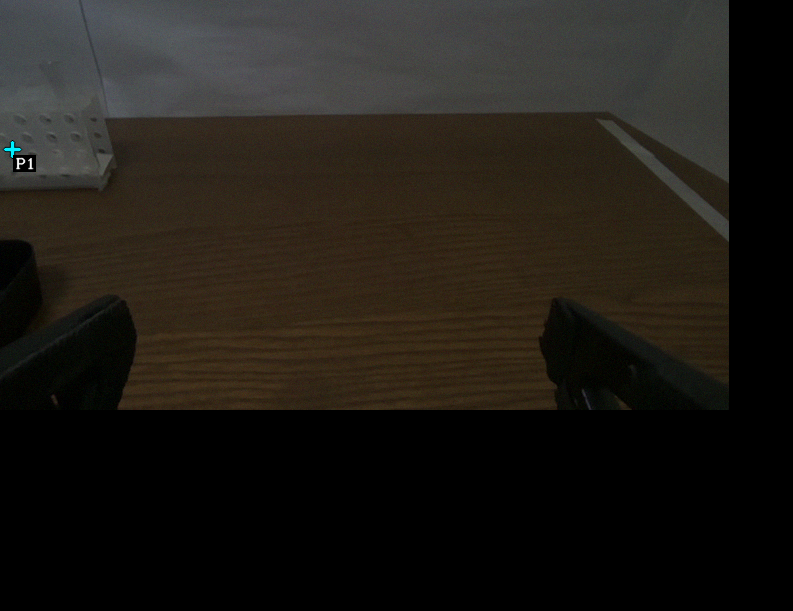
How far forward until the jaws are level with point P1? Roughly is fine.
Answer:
0.29 m
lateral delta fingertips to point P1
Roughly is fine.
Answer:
0.31 m left
